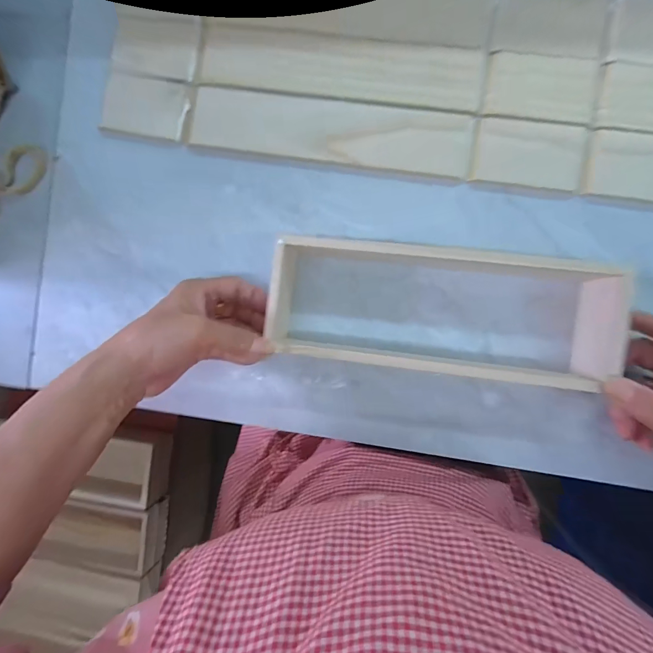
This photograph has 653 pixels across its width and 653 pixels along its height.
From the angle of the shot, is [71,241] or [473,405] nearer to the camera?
[473,405]

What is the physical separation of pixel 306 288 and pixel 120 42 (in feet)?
1.04

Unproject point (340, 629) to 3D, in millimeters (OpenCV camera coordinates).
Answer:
(5, 115, 142)

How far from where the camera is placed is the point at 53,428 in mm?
246

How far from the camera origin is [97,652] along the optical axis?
0.587 ft

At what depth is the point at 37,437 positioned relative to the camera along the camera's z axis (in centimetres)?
24.2

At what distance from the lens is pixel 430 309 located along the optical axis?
0.36m

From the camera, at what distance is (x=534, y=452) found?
34.1 centimetres

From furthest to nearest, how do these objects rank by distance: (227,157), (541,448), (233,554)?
1. (227,157)
2. (541,448)
3. (233,554)

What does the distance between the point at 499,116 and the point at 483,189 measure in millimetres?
68

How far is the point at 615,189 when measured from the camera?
0.33 metres

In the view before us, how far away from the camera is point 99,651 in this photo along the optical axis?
180 millimetres

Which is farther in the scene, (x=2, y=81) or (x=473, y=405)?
(x=2, y=81)

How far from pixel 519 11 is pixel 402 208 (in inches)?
8.00

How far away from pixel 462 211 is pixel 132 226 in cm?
33.3

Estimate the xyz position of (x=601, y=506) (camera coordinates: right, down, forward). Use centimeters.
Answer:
(56.7, 37.0, 76.9)

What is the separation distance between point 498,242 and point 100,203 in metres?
0.40

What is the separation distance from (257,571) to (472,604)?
0.10 metres

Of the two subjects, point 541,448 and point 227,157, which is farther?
point 227,157

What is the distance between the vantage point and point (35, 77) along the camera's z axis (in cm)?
40.1

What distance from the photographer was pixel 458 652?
13.3cm

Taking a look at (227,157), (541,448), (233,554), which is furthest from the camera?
(227,157)

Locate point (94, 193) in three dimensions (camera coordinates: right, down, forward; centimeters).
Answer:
(-24.4, -14.0, 39.3)
